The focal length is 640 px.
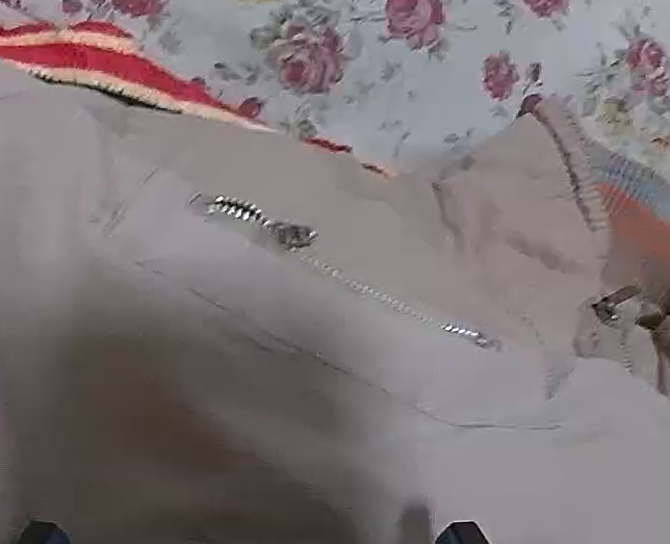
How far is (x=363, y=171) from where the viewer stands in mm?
239

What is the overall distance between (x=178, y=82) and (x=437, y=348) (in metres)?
0.14

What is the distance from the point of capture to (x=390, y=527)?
14.2cm

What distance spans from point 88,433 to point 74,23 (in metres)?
0.19

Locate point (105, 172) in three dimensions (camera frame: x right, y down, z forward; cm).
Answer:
(-6.2, -2.9, 16.7)

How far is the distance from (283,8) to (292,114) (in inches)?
1.77

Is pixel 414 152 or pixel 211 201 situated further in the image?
pixel 414 152

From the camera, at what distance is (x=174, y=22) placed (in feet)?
0.79

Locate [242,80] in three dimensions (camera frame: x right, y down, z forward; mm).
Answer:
(-36, -79, 253)

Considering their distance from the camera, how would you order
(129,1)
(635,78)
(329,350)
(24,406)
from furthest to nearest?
(635,78), (129,1), (329,350), (24,406)

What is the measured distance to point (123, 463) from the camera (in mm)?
124

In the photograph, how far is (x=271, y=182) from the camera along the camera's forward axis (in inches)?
8.18

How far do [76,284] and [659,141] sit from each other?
262mm

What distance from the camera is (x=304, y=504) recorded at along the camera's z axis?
0.446 ft

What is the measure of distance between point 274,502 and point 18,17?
0.733 ft

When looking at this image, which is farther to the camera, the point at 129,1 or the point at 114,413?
the point at 129,1

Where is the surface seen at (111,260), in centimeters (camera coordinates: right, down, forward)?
(-5.5, -0.4, 15.1)

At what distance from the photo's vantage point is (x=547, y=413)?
19.8cm

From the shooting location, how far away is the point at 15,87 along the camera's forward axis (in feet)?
0.54

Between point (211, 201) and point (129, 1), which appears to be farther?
point (129, 1)

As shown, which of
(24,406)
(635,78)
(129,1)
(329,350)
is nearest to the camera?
(24,406)

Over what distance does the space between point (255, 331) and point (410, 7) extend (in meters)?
0.16

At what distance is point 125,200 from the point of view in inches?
6.53
